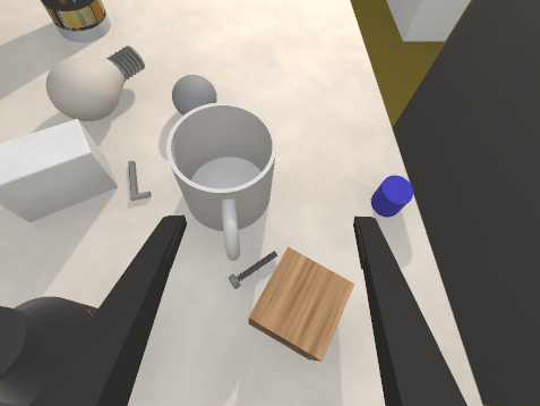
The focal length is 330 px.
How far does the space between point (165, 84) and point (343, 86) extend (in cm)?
20.0

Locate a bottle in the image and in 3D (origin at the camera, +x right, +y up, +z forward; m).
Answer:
(13, 346), at (-0.105, -0.059, 0.151)

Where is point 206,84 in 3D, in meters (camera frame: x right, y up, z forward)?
(-0.060, 0.114, 0.316)

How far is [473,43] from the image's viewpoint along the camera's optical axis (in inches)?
25.67

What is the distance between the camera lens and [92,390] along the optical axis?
3.28 inches

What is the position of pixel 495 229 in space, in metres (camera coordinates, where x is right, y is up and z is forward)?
(0.469, -0.056, 0.652)

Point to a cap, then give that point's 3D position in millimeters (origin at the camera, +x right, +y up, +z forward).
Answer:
(392,196), at (109, 6, 285)

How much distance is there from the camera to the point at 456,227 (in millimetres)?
776

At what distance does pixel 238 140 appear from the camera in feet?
0.974

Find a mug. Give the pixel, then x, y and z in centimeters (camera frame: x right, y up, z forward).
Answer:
(223, 161), at (-4.4, 4.1, 32.2)

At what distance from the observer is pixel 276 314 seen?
222 mm

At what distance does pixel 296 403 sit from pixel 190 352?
0.086 m

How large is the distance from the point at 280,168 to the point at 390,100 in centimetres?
146.0

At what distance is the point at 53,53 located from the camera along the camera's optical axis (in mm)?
369

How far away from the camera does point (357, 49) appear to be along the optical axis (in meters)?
0.403

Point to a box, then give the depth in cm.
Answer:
[43,171], 25.1 cm

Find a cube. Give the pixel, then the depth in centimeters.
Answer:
(301,305), 22.4 centimeters

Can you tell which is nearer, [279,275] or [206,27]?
[279,275]

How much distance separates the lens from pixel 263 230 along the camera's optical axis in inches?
11.83

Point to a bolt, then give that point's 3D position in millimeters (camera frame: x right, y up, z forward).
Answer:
(250,270), at (-15, -55, 278)

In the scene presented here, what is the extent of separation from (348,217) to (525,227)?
1.581 ft
